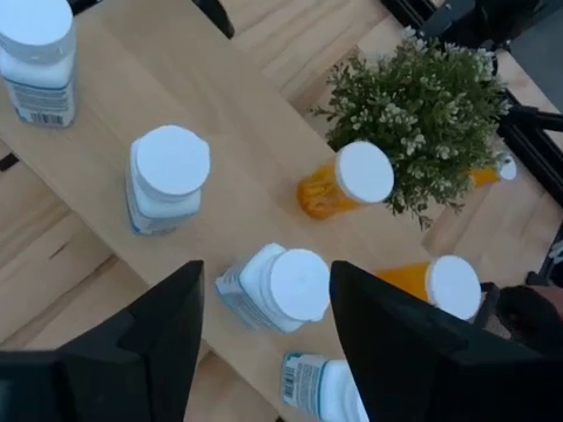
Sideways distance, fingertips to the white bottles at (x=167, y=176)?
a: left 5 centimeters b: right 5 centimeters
a

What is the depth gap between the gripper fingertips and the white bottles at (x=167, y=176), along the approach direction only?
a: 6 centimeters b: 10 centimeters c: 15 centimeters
b

